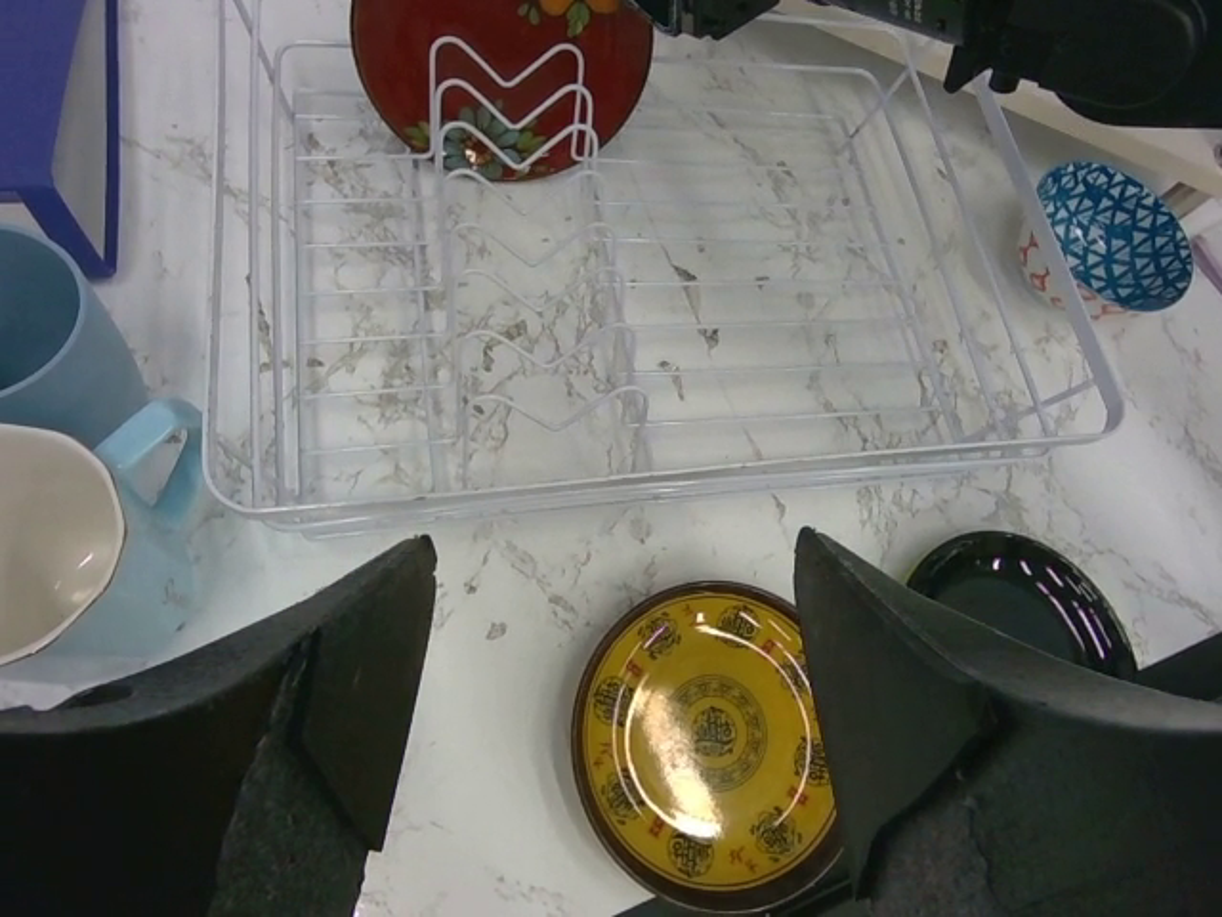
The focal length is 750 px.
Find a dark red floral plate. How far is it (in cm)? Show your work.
Location: (510, 33)
Edge pixels: (365, 89), (642, 89)
Size in pixels = 642 - 365 = 277 px
Real size ≈ 14.9 cm
Depth = focal length × real size / size in pixels = 750 × 14.9 / 277 = 40.3 cm
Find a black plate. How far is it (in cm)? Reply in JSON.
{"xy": [1012, 583], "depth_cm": 42.2}
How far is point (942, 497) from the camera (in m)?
0.452
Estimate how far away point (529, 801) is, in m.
0.347
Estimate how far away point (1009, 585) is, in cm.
42.1
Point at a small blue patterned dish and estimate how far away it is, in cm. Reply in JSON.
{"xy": [1121, 239], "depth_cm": 52.5}
